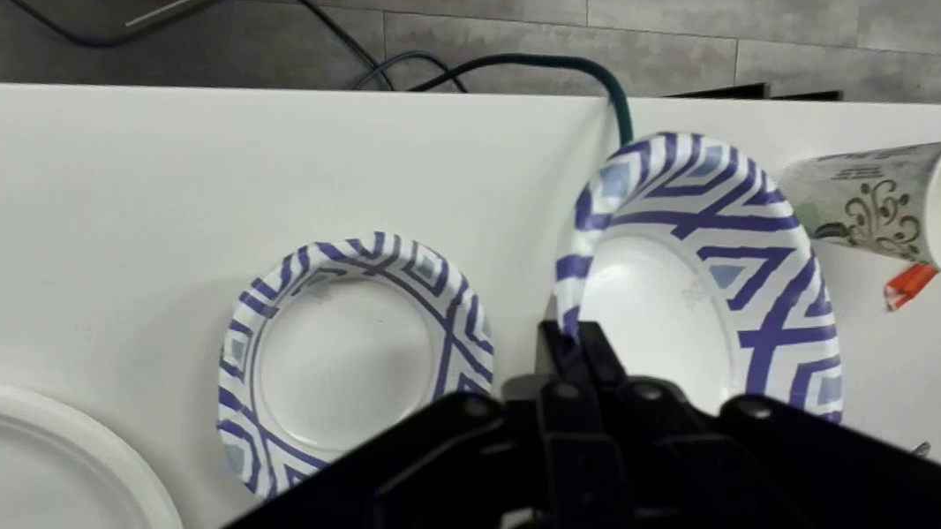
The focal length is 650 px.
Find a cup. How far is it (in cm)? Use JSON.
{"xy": [895, 202], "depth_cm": 40.4}
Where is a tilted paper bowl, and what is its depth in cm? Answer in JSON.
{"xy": [704, 283], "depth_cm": 23.7}
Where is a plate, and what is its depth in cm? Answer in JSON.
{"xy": [11, 507], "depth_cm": 29.6}
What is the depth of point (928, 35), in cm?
186.7
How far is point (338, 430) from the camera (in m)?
0.36
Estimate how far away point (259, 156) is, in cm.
32.0
